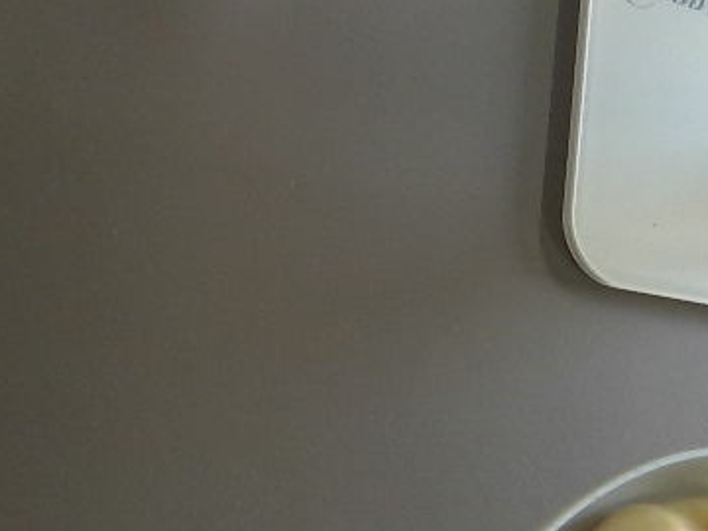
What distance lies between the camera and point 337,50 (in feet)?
1.370

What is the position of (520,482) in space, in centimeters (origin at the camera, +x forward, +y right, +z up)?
(43.2, 7.8, -10.3)

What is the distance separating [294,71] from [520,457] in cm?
20.8

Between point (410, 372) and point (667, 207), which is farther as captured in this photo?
point (667, 207)

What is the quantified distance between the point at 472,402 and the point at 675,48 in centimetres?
22.9

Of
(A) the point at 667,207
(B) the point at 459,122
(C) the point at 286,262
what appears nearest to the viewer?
(C) the point at 286,262

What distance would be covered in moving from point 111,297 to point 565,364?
0.719 feet

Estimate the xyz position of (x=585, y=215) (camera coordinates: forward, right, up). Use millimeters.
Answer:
(460, 117, 25)

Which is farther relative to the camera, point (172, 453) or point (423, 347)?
point (423, 347)

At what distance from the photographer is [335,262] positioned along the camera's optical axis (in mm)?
407

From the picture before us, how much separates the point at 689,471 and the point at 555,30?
1.055 ft

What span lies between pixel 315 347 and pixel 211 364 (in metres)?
0.046

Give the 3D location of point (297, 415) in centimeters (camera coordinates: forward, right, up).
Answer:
(39.3, -2.4, -6.4)

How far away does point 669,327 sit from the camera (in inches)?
18.70

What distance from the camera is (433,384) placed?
419mm

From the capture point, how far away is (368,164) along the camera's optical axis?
41.8cm

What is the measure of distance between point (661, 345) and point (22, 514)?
314 millimetres

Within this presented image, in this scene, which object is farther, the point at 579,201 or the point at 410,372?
the point at 579,201

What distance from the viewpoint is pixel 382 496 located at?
404 millimetres

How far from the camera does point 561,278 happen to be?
17.80 inches

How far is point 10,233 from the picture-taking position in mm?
356

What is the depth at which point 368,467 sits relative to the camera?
0.403 meters

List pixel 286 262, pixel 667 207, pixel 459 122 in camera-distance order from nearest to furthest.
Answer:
pixel 286 262
pixel 459 122
pixel 667 207
